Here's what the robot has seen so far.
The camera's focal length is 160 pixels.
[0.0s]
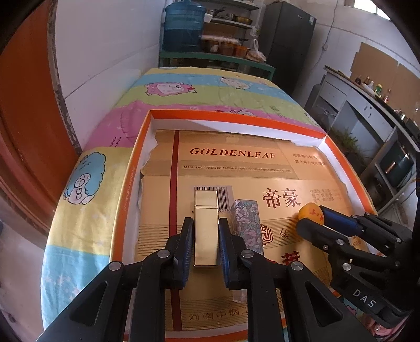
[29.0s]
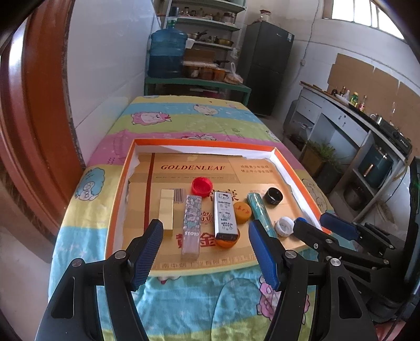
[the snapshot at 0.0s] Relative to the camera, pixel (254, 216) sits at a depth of 11.9 cm.
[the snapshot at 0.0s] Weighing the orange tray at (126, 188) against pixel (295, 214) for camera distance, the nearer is the orange tray at (126, 188).
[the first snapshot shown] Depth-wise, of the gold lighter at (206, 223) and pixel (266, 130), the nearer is the gold lighter at (206, 223).
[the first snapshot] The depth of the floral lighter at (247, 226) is 11.4 cm.
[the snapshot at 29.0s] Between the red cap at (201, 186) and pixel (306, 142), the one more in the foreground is the red cap at (201, 186).
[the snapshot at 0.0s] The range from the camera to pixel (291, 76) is 170.1 cm.
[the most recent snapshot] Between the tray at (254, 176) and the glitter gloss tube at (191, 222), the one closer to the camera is the glitter gloss tube.
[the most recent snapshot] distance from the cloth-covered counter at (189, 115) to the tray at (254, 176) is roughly 30.0 cm
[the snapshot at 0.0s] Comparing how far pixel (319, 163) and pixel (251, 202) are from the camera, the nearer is pixel (251, 202).
